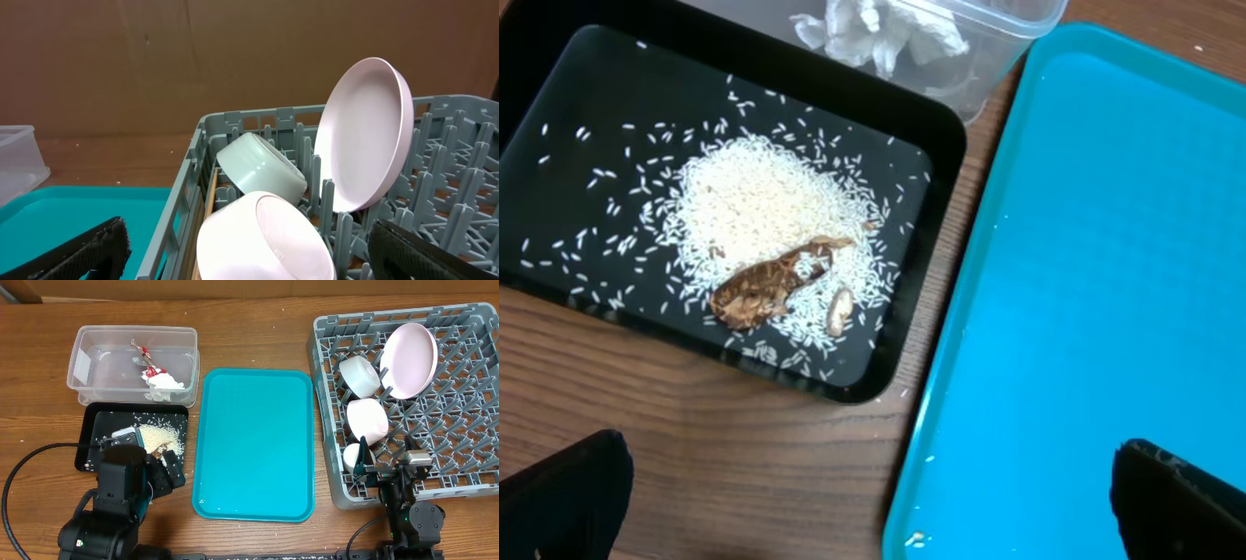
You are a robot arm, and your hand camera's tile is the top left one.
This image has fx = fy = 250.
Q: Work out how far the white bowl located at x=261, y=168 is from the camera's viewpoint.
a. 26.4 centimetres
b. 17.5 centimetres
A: a. 26.4 centimetres
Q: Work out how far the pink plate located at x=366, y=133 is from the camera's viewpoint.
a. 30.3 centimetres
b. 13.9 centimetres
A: a. 30.3 centimetres
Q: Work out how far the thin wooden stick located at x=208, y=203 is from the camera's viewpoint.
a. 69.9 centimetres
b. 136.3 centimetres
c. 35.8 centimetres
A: c. 35.8 centimetres
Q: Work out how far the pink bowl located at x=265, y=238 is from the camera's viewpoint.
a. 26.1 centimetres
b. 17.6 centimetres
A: b. 17.6 centimetres
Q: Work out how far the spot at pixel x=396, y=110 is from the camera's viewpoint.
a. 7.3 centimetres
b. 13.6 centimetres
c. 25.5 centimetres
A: c. 25.5 centimetres
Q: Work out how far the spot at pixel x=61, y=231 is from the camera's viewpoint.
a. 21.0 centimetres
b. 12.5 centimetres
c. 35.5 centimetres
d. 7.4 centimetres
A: c. 35.5 centimetres
